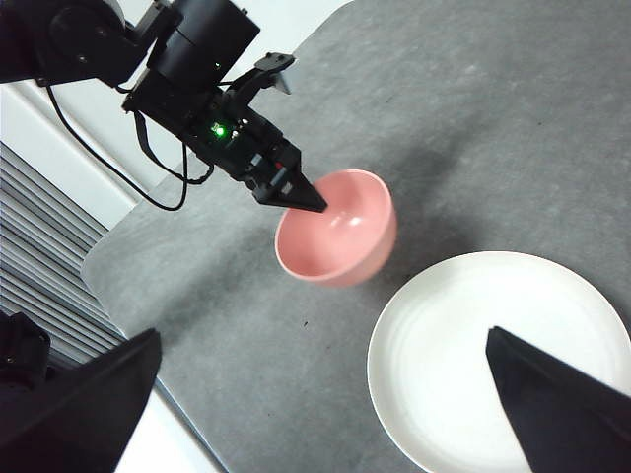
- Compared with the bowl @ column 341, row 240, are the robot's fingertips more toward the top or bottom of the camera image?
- bottom
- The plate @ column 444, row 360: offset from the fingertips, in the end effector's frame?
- 0.104 m to the right, 0.169 m down, 0.217 m forward
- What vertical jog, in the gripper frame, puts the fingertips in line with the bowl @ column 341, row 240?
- 0.100 m down
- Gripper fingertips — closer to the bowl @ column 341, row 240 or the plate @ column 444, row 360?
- the plate
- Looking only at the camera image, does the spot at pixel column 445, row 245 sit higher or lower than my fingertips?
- higher
